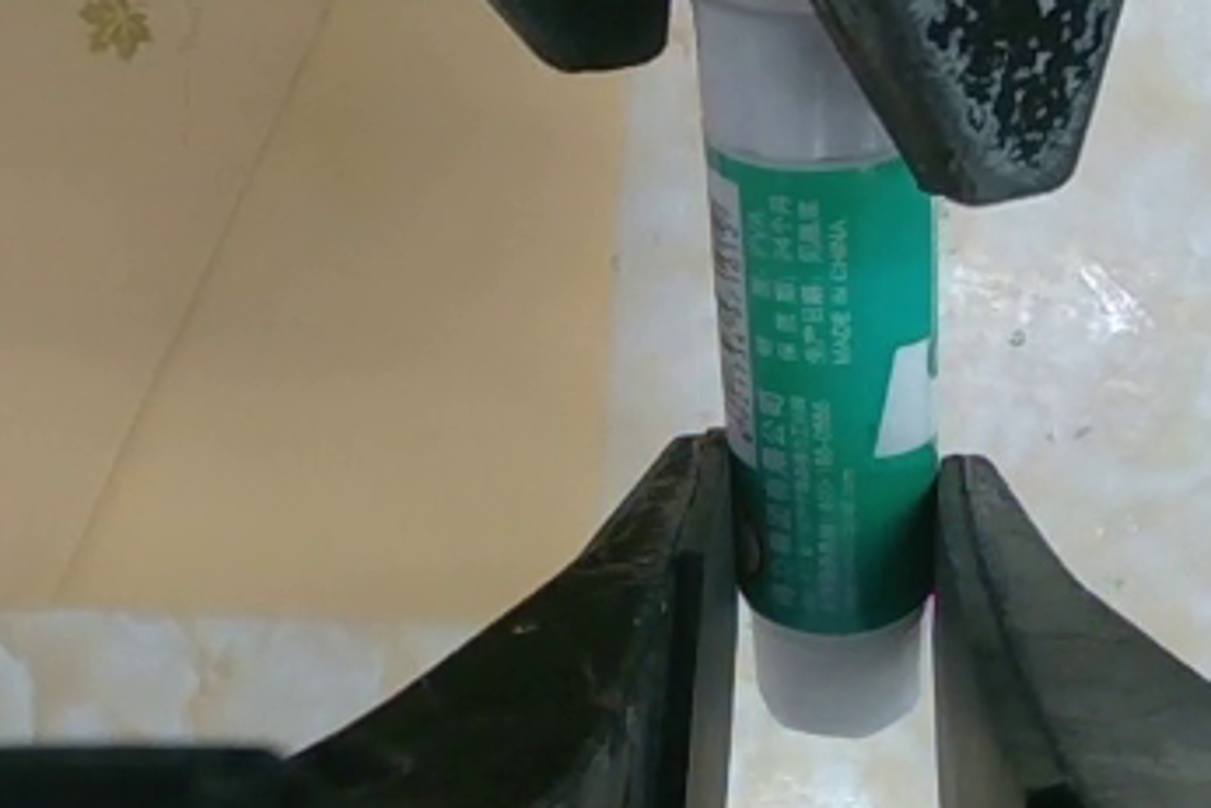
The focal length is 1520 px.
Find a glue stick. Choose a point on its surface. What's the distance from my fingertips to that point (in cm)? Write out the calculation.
Where the fingertips would meet: pixel (829, 494), depth ≈ 14.9 cm
Glue stick: pixel (820, 208), depth ≈ 11.8 cm
Forward = object depth − fingertip depth = 11.8 − 14.9 = -3.1 cm
Right of the fingertips ≈ -0.1 cm
Down from the fingertips ≈ -2.6 cm
Distance = √(forward² + right² + down²) = √((-3.1)² + (-0.1)² + (-2.6)²) = 4.0 cm
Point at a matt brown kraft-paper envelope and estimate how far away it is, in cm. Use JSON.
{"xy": [285, 166], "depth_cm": 26.2}
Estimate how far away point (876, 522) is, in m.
0.13
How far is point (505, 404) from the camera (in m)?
0.27
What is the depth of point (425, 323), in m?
0.27
